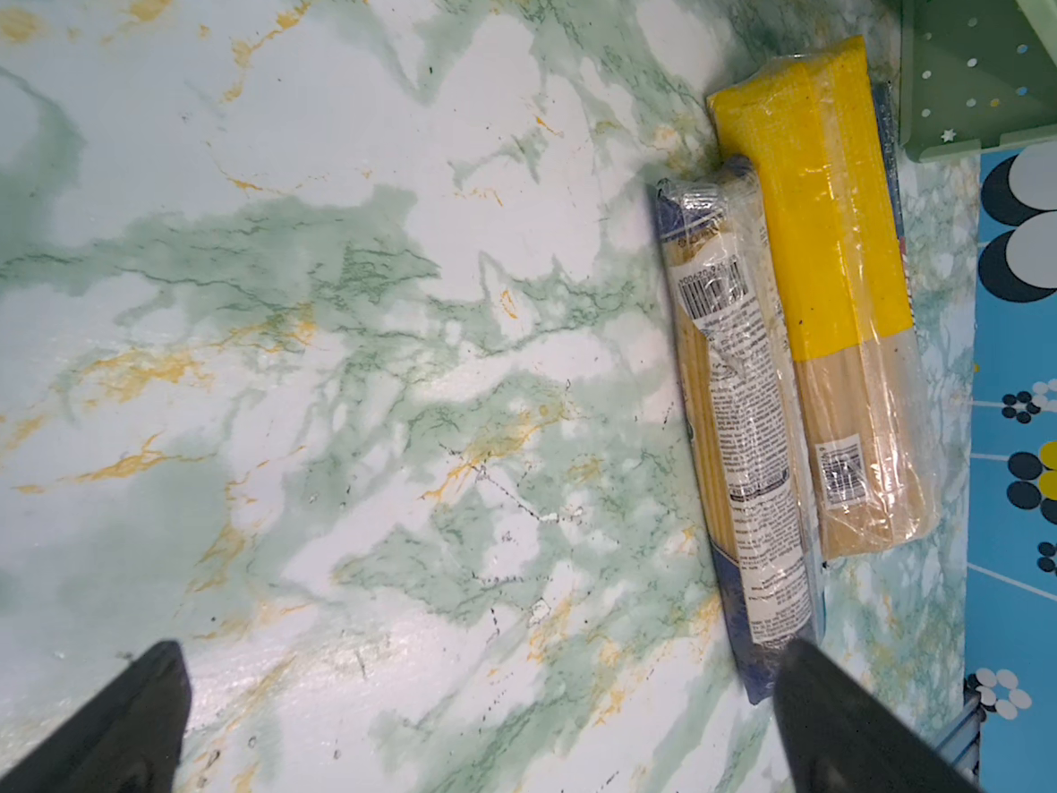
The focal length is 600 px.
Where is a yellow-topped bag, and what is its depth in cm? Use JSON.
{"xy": [796, 116], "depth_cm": 30.8}
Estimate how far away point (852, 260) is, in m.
0.316
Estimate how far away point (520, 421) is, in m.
0.242
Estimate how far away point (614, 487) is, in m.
0.278
